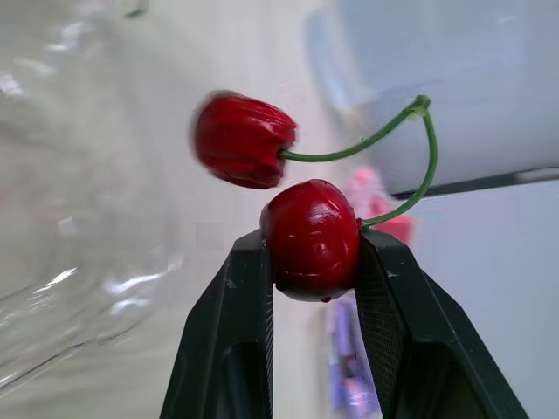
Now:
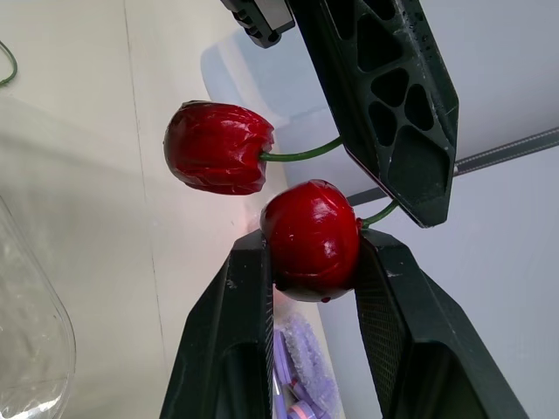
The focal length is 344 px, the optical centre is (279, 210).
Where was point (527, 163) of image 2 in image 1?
out of view
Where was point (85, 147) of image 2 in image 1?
[196, 82]
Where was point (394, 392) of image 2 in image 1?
on the gripper
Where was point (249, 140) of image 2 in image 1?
moved
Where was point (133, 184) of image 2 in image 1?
hidden
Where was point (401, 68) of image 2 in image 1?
moved
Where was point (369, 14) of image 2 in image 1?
moved
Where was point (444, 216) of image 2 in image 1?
moved
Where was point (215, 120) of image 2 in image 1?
on the gripper
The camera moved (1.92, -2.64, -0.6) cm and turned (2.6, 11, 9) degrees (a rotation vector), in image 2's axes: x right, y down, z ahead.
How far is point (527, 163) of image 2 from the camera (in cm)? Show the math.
Match in image 1: out of view, so can't triangulate
Depth ≈ 61.1 cm
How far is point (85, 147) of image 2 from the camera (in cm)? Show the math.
Match in image 1: (196, 82)
Lens distortion: small
With the camera's turn undone = (196, 82) rotated by (-2.6, -11, -9) degrees = (104, 111)
Shift in y = 111 − 147 = -36 px
Pixels from centre = 111 − 210 = -99 px
Depth = (focal length × move down − pixels from centre × move ahead) / shift = (344 × (-2.64) − (-99) × (-0.6)) / (-36) = (-908.16 − 59.4) / (-36) = -967.56 / (-36) = 26.9 cm
